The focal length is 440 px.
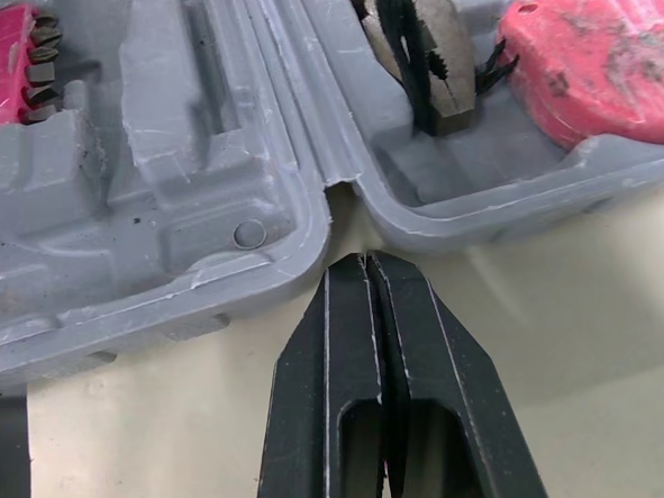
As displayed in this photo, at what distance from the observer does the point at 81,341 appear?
0.078 meters

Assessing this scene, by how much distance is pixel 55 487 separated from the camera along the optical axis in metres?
0.090

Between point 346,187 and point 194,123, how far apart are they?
40 mm

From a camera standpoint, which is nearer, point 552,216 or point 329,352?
point 329,352

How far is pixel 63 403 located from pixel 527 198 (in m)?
0.108

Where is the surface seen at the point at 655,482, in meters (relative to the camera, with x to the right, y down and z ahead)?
(0.064, 0.046, 0.088)

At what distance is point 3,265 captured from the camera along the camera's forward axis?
10.3 centimetres

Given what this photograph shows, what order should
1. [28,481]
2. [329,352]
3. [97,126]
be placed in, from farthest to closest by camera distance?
[97,126]
[28,481]
[329,352]

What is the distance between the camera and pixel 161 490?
3.51 inches

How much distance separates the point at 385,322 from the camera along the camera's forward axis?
0.236 ft

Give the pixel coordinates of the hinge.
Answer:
(332,157)

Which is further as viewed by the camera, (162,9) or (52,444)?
(162,9)

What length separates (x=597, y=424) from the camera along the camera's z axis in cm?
9.2

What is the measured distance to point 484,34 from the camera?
0.402 feet

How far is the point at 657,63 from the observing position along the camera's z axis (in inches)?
3.90

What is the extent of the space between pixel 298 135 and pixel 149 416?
0.069 metres

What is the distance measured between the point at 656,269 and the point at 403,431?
0.084 m

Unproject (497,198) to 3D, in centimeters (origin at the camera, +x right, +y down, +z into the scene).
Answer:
(3.2, -1.0, 8.6)
